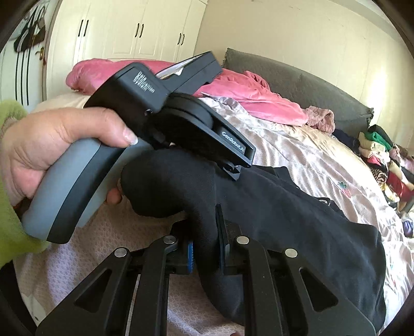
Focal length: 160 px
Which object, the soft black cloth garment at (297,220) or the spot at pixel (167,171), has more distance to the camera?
The soft black cloth garment at (297,220).
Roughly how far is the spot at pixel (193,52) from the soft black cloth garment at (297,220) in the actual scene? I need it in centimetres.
About 297.8 centimetres.
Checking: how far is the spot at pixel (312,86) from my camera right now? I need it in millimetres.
About 1381 millimetres.
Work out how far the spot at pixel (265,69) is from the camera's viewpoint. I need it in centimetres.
About 163.1 centimetres.
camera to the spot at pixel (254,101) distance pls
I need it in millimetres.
About 760 millimetres.
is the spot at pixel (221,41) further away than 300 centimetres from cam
No.
